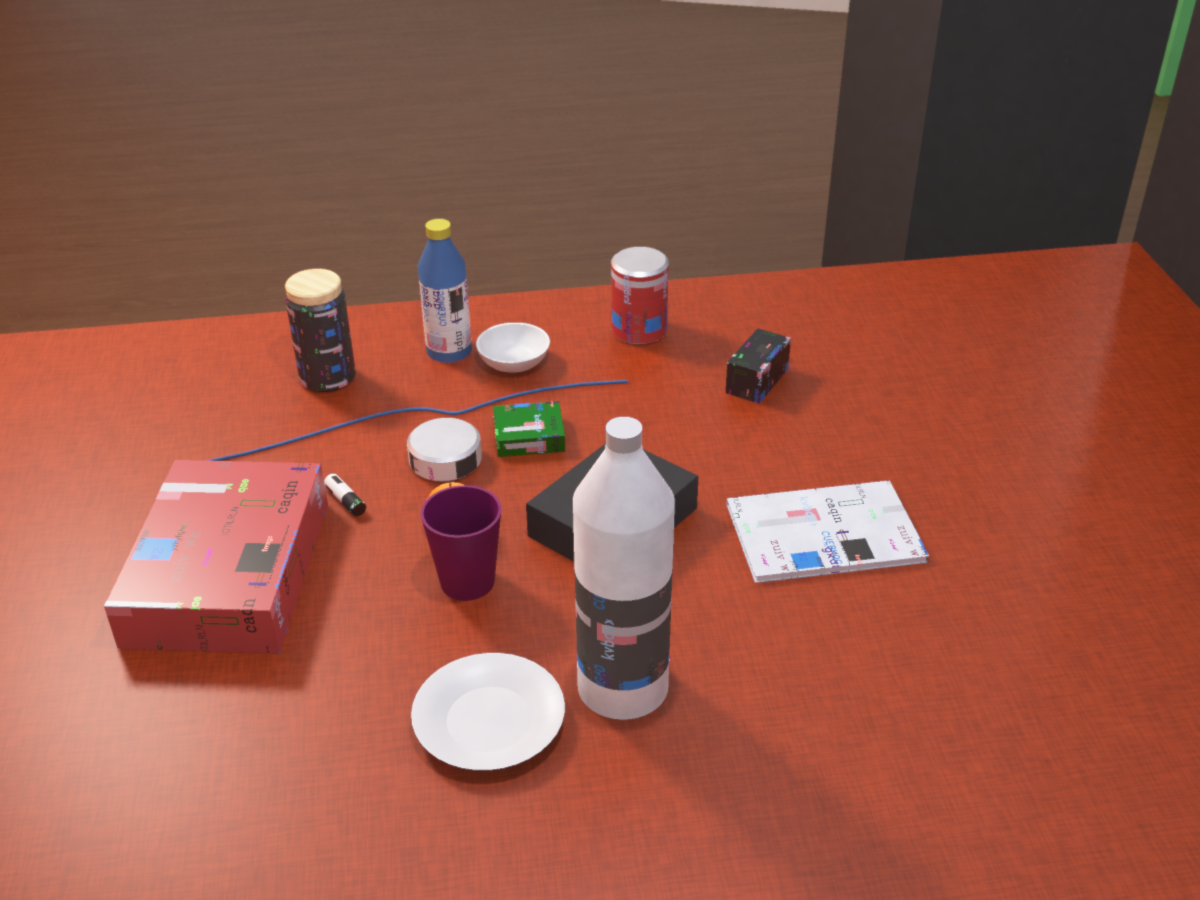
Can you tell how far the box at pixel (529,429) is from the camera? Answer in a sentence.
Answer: The depth is 5.2 feet.
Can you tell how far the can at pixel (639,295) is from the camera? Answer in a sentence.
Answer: The depth is 5.7 feet.
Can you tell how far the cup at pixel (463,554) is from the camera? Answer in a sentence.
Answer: The depth is 4.4 feet.
